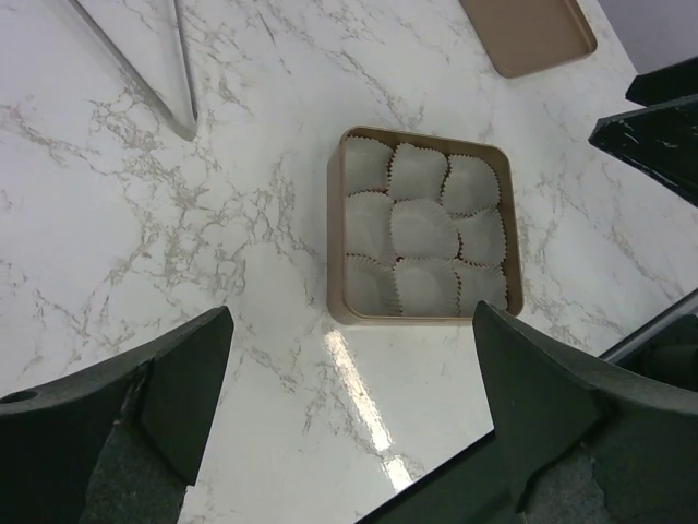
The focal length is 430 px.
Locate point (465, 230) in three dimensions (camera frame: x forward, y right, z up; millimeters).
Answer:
(449, 116, 35)

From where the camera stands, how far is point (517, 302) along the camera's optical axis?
0.422 m

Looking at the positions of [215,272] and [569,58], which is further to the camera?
[569,58]

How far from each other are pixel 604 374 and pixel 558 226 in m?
0.485

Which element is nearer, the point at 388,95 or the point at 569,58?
the point at 388,95

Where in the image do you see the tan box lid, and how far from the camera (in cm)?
(530,33), 58.0 cm

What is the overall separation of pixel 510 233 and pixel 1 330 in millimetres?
462

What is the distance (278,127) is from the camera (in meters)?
0.442

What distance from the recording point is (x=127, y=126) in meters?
0.398

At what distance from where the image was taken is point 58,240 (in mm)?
361

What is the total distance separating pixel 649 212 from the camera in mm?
574

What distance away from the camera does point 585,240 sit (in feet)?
1.738

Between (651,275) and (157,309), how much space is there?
58.7 centimetres

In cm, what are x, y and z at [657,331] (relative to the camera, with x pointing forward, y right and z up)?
(52.4, 37.4, -8.3)

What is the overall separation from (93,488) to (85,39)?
0.468 m

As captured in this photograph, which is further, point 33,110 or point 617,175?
point 617,175

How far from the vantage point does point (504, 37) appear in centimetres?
56.4

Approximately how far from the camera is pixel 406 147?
0.444 meters
